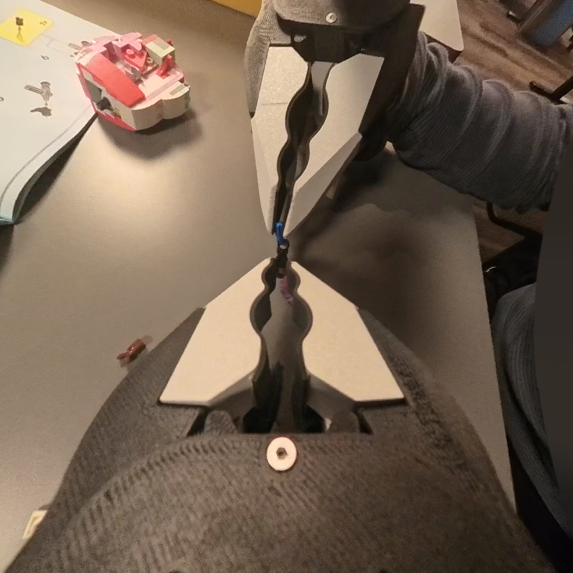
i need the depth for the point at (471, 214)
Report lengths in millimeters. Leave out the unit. 272
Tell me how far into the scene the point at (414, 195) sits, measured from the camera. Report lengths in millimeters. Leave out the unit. 256
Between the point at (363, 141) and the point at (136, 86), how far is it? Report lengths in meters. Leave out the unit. 0.157
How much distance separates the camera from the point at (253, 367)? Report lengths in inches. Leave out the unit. 2.8
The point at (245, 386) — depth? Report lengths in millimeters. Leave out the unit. 68
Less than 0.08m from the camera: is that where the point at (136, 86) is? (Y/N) N.
